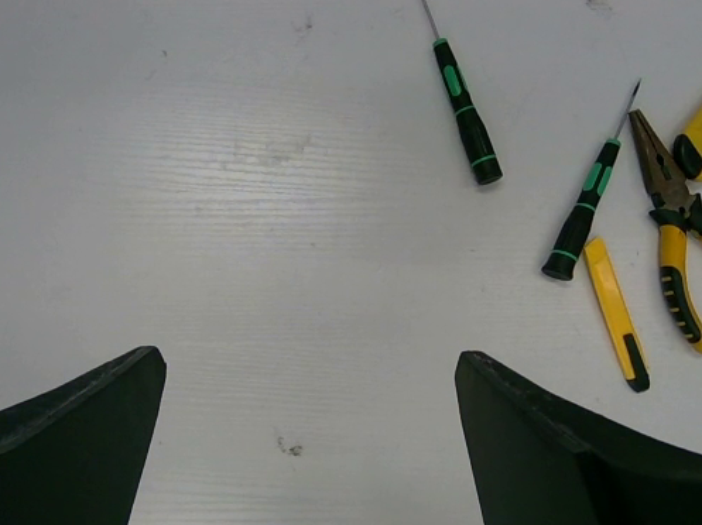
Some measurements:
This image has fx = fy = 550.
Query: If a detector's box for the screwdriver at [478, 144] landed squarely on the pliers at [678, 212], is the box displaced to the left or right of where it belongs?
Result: right
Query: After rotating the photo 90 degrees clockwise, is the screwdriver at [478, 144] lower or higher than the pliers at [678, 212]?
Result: higher
